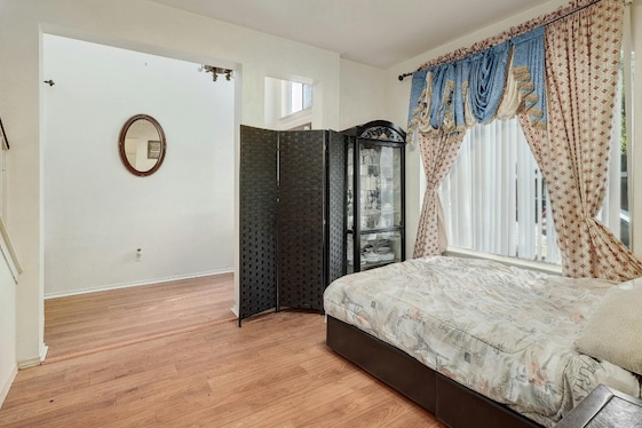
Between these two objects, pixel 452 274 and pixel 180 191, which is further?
pixel 180 191

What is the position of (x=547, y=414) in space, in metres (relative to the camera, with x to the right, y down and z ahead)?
(0.84, 0.74, 1.22)

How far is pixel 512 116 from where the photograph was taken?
2667 millimetres

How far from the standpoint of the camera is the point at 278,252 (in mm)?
3134

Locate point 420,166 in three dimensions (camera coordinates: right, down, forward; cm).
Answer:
(107, -51, 353)

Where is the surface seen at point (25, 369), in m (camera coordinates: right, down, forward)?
(-1.97, 1.03, 2.12)

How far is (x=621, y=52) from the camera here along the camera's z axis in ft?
7.22

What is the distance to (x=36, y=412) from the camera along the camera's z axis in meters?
1.70

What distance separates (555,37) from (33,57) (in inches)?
144

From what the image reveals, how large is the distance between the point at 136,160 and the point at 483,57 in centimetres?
398

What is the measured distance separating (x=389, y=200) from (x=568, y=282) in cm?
182

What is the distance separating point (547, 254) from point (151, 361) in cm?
314

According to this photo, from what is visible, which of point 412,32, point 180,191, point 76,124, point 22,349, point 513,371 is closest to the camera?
point 513,371

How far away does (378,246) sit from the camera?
146 inches

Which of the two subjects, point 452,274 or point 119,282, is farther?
point 119,282

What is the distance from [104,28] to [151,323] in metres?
2.42

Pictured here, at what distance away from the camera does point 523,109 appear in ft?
8.56

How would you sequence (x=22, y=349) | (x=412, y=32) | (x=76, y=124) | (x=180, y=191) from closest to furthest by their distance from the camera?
(x=22, y=349) → (x=412, y=32) → (x=76, y=124) → (x=180, y=191)

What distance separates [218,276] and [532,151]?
12.8ft

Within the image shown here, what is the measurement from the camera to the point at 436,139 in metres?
3.29

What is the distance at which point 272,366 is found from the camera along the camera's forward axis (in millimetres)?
2194

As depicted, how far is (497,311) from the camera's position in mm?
1744

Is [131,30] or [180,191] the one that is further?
[180,191]
